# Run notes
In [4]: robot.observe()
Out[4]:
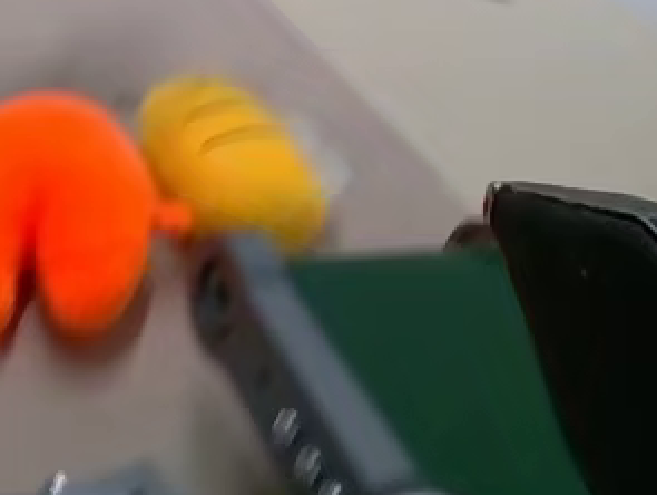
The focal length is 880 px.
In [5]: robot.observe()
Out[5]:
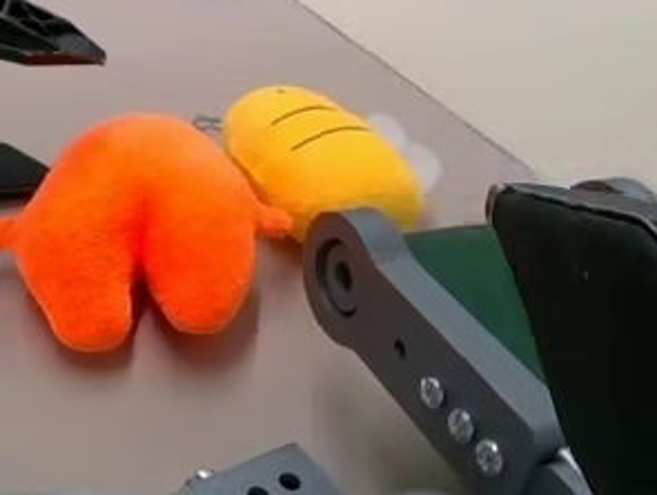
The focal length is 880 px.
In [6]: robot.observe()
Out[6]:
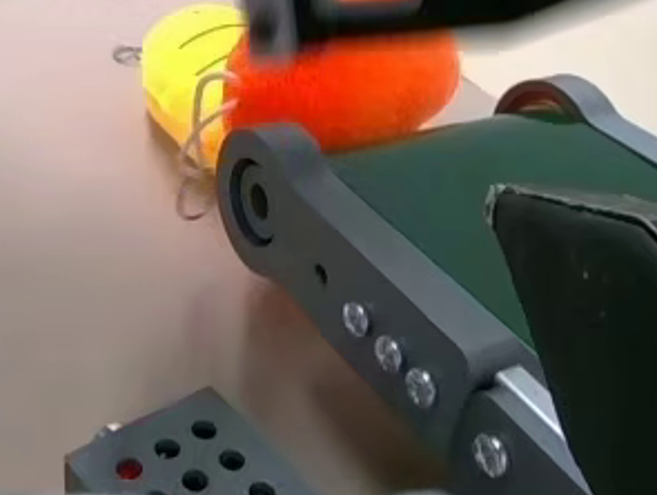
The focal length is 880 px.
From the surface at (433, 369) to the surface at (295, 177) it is 5.7 cm.
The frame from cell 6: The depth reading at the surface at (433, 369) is 18.6 cm.
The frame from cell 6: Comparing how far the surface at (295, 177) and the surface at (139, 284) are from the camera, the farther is the surface at (139, 284).
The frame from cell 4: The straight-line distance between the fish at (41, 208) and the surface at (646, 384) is 24.7 cm.
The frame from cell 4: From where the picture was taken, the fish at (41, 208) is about 29.3 cm away.
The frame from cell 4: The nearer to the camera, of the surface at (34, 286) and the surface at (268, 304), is the surface at (268, 304).
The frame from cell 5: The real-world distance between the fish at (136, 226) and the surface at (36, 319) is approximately 4.7 cm.
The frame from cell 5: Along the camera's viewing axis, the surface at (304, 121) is 36.6 cm out.
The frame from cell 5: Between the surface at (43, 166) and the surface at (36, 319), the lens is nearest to the surface at (36, 319).
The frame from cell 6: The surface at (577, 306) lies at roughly 9.3 cm from the camera.
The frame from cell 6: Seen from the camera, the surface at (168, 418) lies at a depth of 19.5 cm.
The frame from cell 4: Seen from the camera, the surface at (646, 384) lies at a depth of 8.1 cm.
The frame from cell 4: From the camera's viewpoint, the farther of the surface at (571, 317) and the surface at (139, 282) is the surface at (139, 282).
